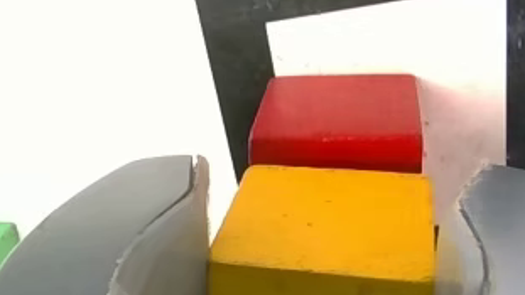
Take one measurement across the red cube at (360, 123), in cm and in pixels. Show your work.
Physical span ≈ 3.9 cm
Edges: (254, 123), (421, 123)
Apparent span = 421 - 254 = 167 px
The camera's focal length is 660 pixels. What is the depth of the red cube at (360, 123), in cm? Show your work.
Distance from the camera = focal length · physical span / apparent span = 660 · 3.9 / 167 = 15.4 cm
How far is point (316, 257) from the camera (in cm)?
11.4
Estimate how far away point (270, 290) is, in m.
0.114
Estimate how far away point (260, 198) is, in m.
0.132
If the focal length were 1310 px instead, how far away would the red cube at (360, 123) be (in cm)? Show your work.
Distance from the camera = focal length · physical span / apparent span = 1310 · 3.9 / 167 = 30.6 cm
